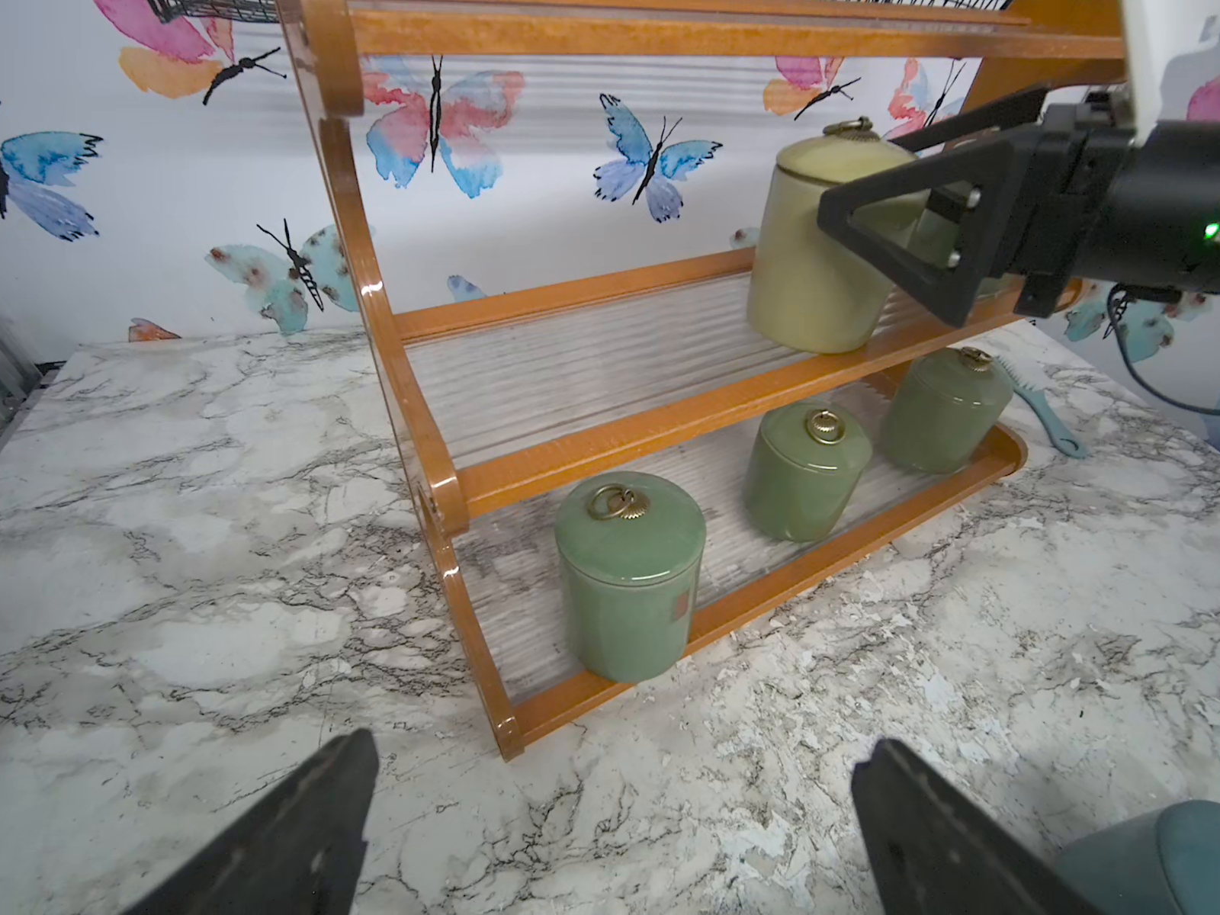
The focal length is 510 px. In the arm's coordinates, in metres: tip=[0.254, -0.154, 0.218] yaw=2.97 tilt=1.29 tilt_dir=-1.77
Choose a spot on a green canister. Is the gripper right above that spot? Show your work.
Green canister: at (631, 522)
Spot straight below the gripper: below the image
Error right in the image ≈ 0.018 m
Error up in the image ≈ 0.136 m
Image right, in the arm's axes = (cos(yaw), sin(yaw)) = (cos(2.97), sin(2.97)) = (-0.985, 0.171)
Image up, in the arm's axes = (-sin(yaw), cos(yaw)) = (-0.171, -0.985)
Move = error right × image right + error up × image up = 0.018 × (-0.985, 0.171) + 0.136 × (-0.171, -0.985) = (-0.041, -0.131) m
New position = tip + move = (0.254, -0.154) + (-0.041, -0.131) = (0.213, -0.285) m
Length of the move = √((-0.041)² + (-0.131)²) = 0.137 m
Lined up (within 0.02 m)? 0.137 ≥ 0.02, so no
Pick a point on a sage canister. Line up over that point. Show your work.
Sage canister: at (951, 398)
Spot straight below the gripper: below the image
Error right in the image ≈ 0.265 m
Error up in the image ≈ 0.277 m
Image right, in the arm's axes = (cos(yaw), sin(yaw)) = (cos(2.97), sin(2.97)) = (-0.985, 0.171)
Image up, in the arm's axes = (-sin(yaw), cos(yaw)) = (-0.171, -0.985)
Move = error right × image right + error up × image up = 0.265 × (-0.985, 0.171) + 0.277 × (-0.171, -0.985) = (-0.308, -0.228) m
New position = tip + move = (0.254, -0.154) + (-0.308, -0.228) = (-0.054, -0.382) m
Length of the move = √((-0.308)² + (-0.228)²) = 0.383 m
Lined up already (within 0.02 m)? 0.383 ≥ 0.02, so no
